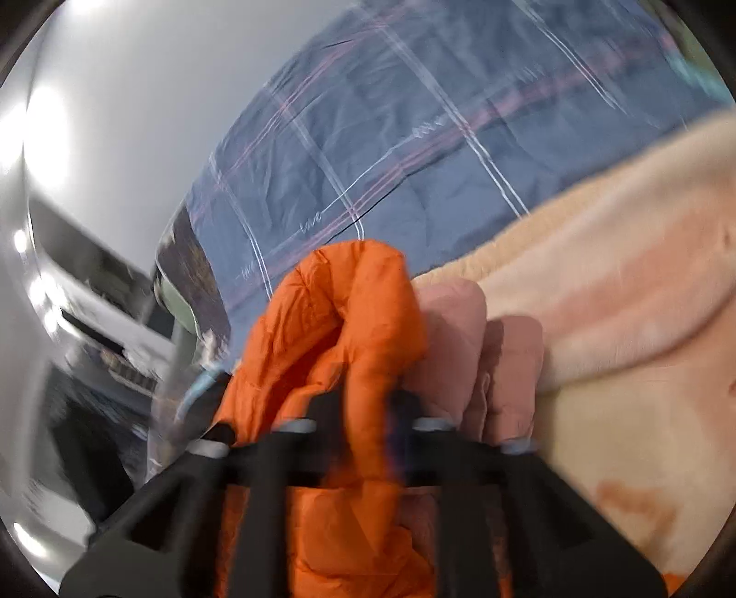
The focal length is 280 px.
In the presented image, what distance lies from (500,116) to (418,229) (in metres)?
0.29

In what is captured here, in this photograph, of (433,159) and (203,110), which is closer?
(433,159)

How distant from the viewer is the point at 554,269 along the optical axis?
0.804ft

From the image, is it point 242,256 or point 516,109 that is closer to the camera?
point 516,109

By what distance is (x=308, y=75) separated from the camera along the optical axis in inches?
20.10

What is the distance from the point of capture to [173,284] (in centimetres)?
106.6

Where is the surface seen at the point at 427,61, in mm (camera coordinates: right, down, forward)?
(130, -497, 418)

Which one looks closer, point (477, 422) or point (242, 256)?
point (477, 422)

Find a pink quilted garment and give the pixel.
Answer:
(465, 341)

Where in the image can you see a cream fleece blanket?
(612, 258)

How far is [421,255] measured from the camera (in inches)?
20.41

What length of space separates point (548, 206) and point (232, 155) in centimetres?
79.0

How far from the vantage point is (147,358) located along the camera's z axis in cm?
247.7

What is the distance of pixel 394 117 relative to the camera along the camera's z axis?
0.50 m

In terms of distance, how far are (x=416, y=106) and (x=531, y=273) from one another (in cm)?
43.1

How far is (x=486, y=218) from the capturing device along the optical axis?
42.5cm

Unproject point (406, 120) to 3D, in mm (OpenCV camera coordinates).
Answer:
(86, -372, 493)

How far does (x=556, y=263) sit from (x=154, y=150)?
4.126 feet

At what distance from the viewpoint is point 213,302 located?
987 mm
